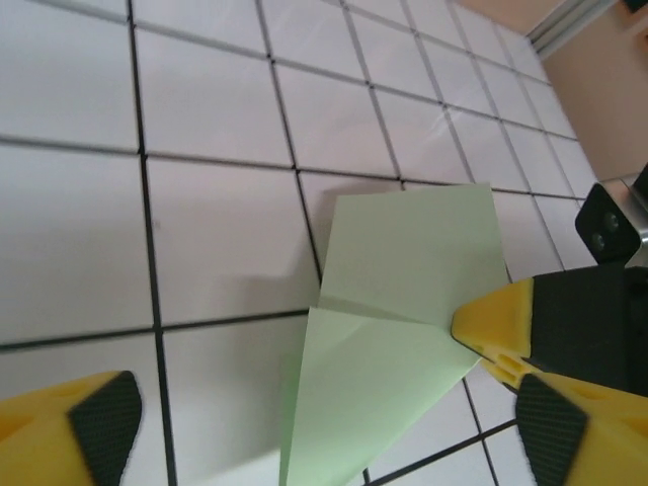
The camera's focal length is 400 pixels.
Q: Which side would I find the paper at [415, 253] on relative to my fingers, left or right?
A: right
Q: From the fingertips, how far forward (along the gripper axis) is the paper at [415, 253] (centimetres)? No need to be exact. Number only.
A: 13
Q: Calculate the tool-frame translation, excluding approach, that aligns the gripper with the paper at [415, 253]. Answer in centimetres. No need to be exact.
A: right: 5, down: 3
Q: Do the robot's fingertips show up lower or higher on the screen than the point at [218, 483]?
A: higher
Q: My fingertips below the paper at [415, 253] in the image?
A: yes
